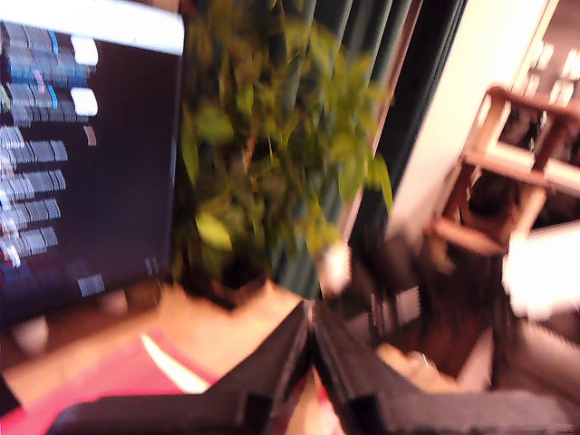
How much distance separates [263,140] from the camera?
2.255 feet

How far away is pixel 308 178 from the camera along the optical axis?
2.435 feet

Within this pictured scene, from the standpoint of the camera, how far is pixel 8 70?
34.2cm

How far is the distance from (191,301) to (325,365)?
2.181ft

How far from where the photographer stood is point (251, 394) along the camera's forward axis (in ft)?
0.197

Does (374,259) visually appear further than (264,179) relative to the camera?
No

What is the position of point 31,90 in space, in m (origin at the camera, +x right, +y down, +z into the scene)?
(-0.236, -0.119, 0.361)

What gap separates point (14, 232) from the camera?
0.383 meters

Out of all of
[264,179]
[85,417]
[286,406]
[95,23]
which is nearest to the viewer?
[85,417]

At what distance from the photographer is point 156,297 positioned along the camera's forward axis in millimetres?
674

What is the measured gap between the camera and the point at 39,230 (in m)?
0.401

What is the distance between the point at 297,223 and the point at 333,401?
2.132 ft

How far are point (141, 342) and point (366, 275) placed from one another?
0.363 metres

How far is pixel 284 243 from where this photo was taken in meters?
0.749

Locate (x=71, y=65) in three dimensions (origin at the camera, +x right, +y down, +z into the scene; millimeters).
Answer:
(-213, -149, 383)

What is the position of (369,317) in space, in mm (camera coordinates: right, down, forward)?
(73, 97, 435)

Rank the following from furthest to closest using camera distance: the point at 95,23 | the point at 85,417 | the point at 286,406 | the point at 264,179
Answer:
the point at 264,179 > the point at 95,23 > the point at 286,406 > the point at 85,417

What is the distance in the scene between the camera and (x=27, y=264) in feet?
1.315

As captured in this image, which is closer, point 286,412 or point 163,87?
point 286,412

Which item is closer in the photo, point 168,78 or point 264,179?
point 168,78

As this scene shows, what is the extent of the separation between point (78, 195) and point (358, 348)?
0.412 m

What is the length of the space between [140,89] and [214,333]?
0.389 m

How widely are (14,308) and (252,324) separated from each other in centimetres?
37.6
